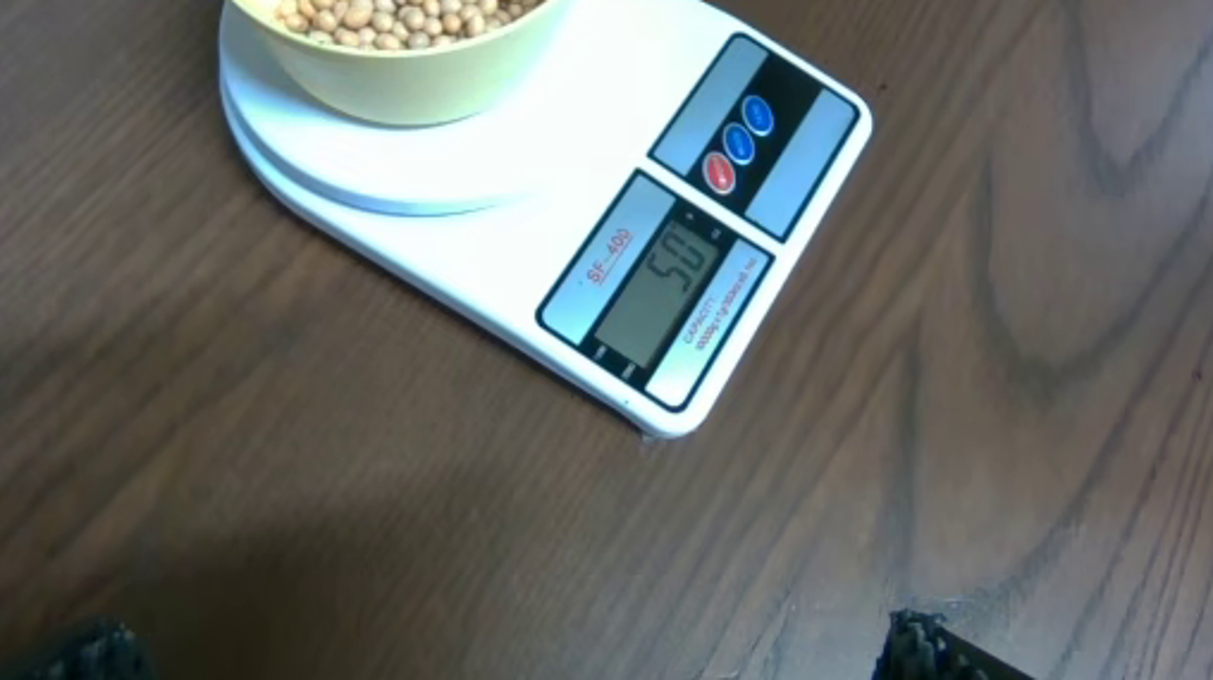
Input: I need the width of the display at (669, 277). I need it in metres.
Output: 0.020 meters
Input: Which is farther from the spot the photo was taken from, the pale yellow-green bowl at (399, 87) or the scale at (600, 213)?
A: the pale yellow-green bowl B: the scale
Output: B
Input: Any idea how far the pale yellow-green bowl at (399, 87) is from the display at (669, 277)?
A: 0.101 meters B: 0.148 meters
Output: A
